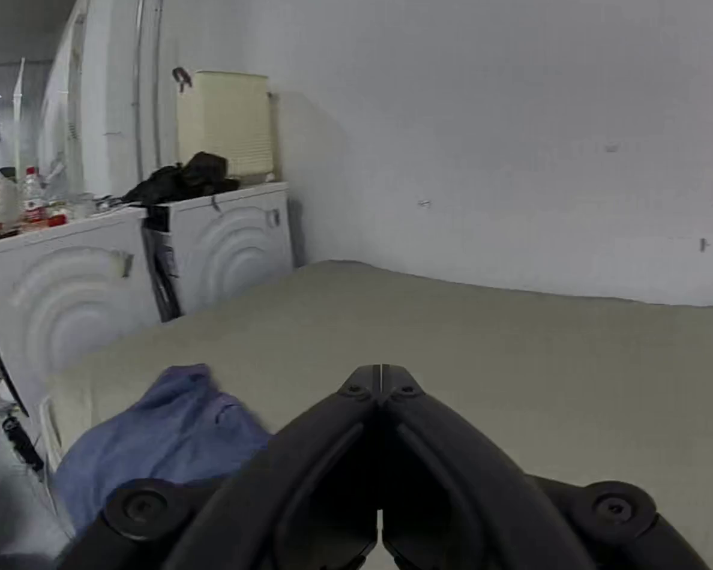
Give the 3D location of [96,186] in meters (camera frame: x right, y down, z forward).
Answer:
(-1.516, -0.482, 1.558)

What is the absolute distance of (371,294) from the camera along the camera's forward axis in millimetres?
1079

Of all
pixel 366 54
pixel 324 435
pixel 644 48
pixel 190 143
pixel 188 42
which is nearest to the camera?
pixel 324 435

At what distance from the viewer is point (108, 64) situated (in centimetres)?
123.7

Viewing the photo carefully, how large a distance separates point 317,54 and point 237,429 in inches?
54.87

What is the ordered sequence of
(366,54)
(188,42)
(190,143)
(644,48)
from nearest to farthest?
1. (644,48)
2. (366,54)
3. (190,143)
4. (188,42)

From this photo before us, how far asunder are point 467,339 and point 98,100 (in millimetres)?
2097

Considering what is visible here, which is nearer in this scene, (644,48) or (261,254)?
(644,48)

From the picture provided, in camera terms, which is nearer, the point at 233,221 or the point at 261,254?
the point at 233,221

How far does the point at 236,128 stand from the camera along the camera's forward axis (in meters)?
1.26

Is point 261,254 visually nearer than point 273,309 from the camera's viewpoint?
No

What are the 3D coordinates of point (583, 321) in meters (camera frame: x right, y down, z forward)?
(0.589, 0.122, 0.770)

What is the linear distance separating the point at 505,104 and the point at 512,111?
0.111 ft

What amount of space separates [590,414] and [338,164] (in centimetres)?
123.1

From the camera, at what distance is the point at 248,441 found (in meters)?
0.53

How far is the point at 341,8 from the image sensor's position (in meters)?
1.08

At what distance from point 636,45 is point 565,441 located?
1.07m

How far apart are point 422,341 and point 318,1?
1.43m

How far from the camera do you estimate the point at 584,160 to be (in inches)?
32.37

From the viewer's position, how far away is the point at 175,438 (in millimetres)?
524

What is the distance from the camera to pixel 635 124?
690 mm

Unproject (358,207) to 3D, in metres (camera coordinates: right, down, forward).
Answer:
(0.005, -0.311, 1.359)

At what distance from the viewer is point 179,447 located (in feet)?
1.66
